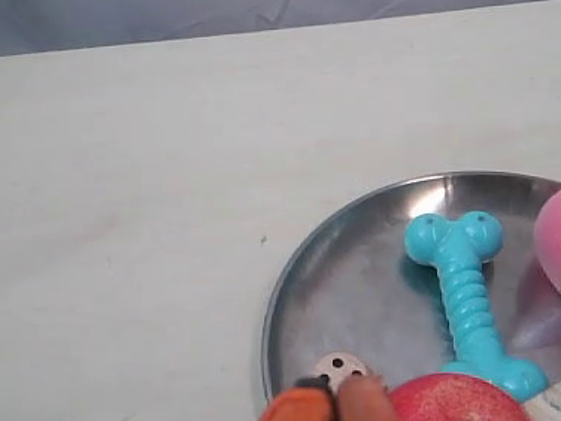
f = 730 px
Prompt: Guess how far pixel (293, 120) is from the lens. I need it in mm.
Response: It's 545 millimeters away.

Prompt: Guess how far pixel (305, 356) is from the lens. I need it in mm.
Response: It's 395 millimeters away.

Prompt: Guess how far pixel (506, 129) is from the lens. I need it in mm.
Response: It's 529 millimeters away.

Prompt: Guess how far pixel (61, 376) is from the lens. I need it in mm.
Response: It's 399 millimeters away.

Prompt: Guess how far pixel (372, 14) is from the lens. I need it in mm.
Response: It's 797 millimeters away.

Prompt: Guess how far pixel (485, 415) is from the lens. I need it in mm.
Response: It's 290 millimeters away.

